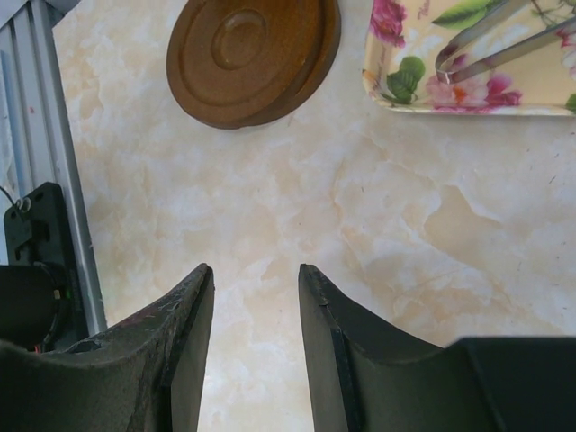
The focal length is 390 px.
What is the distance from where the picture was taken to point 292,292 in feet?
0.73

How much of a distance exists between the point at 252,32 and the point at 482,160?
0.497 ft

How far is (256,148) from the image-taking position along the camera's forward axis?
247 millimetres

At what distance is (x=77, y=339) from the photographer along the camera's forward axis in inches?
10.76

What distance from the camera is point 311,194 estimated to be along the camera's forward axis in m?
0.23

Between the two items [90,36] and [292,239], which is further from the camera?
[90,36]

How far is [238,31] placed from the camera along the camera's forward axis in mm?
243

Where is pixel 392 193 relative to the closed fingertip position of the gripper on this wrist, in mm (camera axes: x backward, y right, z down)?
(-59, 66, -33)

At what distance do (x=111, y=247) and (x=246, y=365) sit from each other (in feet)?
0.46

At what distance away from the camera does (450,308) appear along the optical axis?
18.8cm

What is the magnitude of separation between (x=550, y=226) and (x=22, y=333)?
31.4cm

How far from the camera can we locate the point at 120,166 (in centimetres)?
29.6

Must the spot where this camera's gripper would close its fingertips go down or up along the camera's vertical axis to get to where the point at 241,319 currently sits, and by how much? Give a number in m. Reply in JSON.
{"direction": "down", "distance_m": 0.041}

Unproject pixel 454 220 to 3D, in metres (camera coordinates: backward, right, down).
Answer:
(-0.193, 0.080, 0.002)

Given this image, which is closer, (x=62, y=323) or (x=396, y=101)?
(x=396, y=101)

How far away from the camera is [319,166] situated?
8.93 inches

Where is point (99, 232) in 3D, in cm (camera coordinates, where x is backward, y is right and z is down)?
(-29.7, -14.8, 1.3)

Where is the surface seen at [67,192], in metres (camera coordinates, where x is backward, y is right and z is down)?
(-0.316, -0.185, -0.020)

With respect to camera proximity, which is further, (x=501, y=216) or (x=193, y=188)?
(x=193, y=188)

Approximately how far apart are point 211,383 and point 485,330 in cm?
15.7

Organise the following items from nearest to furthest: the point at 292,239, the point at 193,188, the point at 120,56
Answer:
the point at 292,239, the point at 193,188, the point at 120,56

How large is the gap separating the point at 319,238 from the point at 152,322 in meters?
0.14

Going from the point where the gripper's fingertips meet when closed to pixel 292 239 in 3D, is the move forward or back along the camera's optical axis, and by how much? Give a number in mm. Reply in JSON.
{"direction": "forward", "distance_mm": 79}

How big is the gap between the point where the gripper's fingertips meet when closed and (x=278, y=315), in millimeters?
84

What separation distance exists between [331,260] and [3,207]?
0.32m

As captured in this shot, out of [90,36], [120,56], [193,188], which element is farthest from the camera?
[90,36]

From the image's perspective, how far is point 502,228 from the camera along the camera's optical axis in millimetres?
184
